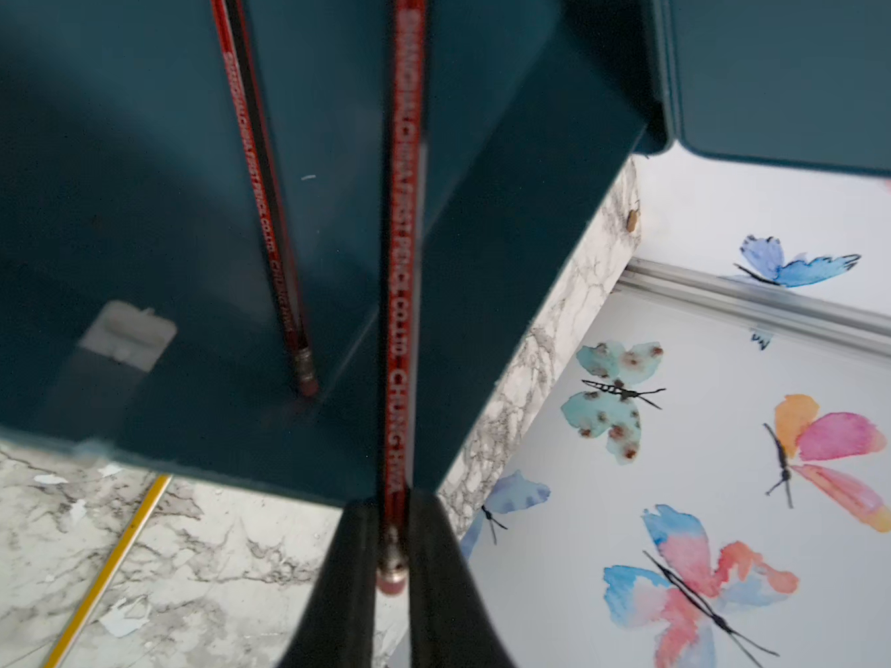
In camera coordinates, the red pencil at x=406, y=224 has a depth of 75 mm.
In the camera picture, the jaws need to travel toward the red pencil at x=406, y=224 by going up.
The lateral move that lines the hand up with the red pencil at x=406, y=224 is 4 mm right.
